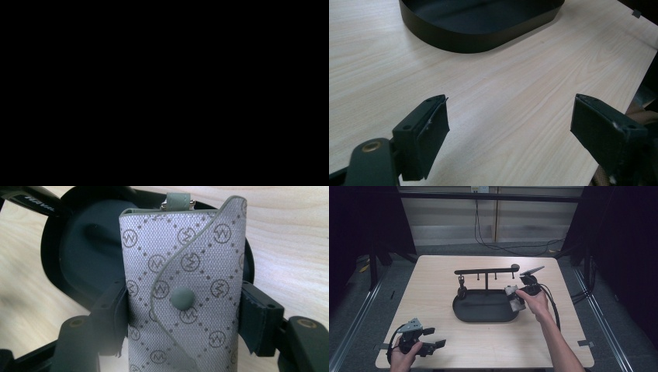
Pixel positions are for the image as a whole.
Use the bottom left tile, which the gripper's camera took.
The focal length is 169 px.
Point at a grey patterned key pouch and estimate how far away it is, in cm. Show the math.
Pixel: (184, 291)
Edges: (126, 282), (241, 282)
Size in pixels = 241 - 126 = 115 px
Real size ≈ 5.4 cm
Depth = focal length × real size / size in pixels = 169 × 5.4 / 115 = 7.9 cm
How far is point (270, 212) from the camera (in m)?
0.16
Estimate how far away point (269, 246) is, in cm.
15.7
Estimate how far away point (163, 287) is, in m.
0.08
